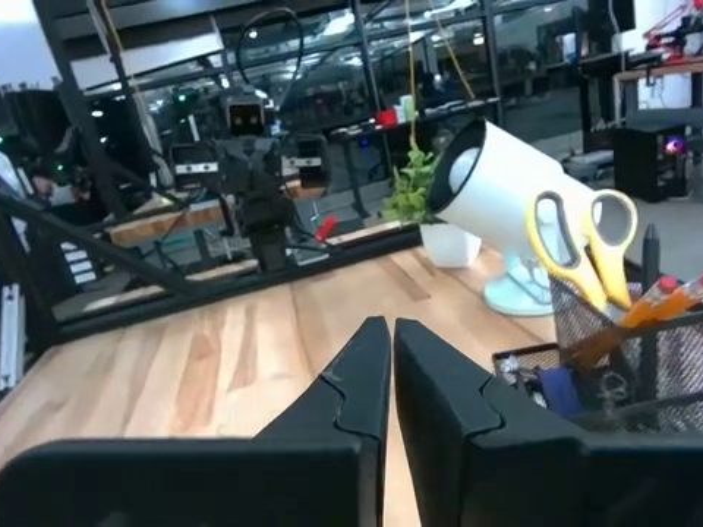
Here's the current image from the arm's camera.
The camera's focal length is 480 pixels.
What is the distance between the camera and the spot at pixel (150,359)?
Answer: About 0.598 m
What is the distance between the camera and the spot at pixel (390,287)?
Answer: About 0.644 m
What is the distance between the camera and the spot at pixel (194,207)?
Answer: About 1.702 m
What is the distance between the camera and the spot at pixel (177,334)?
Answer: About 0.658 m
